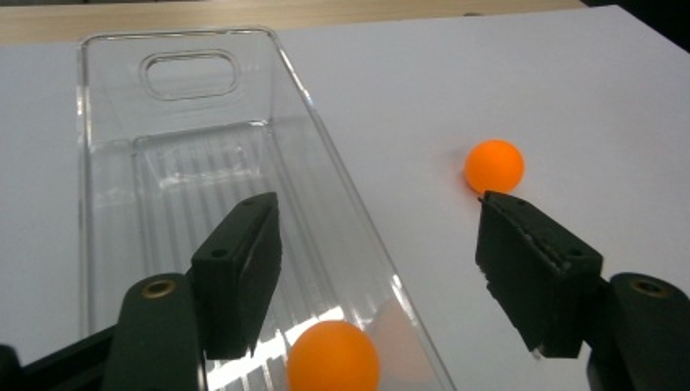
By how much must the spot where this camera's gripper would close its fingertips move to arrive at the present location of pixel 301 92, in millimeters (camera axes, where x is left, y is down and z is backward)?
(32, -62, -72)

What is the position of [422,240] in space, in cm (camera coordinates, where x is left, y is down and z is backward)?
(-5.0, 2.9, -23.1)

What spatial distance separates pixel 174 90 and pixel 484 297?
23.0 centimetres

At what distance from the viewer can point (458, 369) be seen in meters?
0.188

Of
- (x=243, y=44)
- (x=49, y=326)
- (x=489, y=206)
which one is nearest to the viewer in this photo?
(x=489, y=206)

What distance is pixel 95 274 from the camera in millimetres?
182

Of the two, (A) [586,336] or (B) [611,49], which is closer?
(A) [586,336]

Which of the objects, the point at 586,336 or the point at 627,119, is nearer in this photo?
the point at 586,336

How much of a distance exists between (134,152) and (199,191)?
53mm

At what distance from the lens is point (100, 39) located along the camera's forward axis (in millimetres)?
179

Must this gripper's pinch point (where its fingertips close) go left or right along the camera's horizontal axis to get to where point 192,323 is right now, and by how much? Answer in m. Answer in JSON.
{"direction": "left", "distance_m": 0.035}

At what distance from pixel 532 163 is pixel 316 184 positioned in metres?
0.184

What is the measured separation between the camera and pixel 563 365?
0.199 metres

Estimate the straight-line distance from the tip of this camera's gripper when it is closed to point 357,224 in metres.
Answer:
0.116

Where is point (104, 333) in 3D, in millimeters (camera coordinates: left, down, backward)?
(42, 24, -62)

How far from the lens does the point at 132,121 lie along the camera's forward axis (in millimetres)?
224

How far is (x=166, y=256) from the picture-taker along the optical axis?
0.639ft

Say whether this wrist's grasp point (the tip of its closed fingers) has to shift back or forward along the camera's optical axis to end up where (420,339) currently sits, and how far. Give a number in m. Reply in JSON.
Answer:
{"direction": "forward", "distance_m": 0.079}

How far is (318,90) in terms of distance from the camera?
0.975 feet

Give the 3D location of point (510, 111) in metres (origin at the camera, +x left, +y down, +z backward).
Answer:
(-0.154, -0.079, -0.329)

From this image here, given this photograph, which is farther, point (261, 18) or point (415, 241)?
point (261, 18)

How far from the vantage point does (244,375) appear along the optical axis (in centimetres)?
17.0

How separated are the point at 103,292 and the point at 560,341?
200mm

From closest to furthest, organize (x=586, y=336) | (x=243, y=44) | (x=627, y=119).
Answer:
(x=586, y=336)
(x=243, y=44)
(x=627, y=119)

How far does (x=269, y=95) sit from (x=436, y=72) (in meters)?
0.180

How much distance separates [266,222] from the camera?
88 mm

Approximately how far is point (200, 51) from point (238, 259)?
177 millimetres
